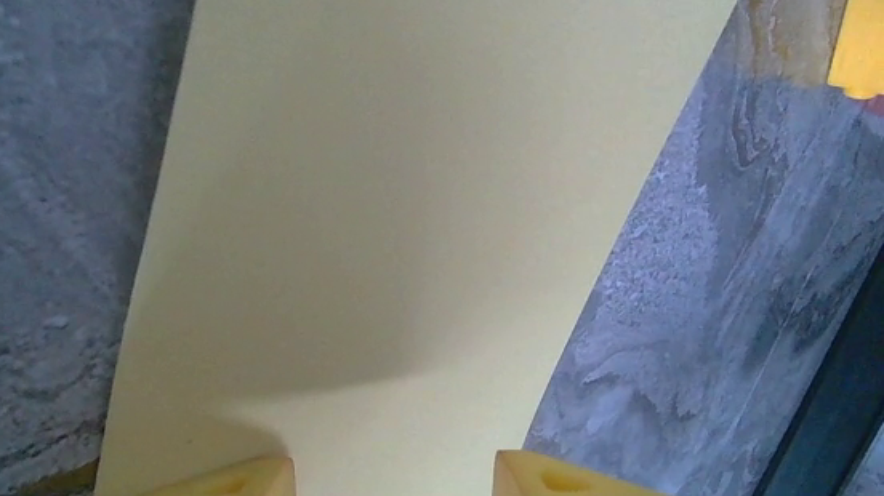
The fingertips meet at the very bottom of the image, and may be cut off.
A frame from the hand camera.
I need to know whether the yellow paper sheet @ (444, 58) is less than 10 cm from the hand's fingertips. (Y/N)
Y
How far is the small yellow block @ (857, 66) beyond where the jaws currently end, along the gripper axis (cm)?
12.4 cm
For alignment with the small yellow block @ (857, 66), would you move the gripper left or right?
right
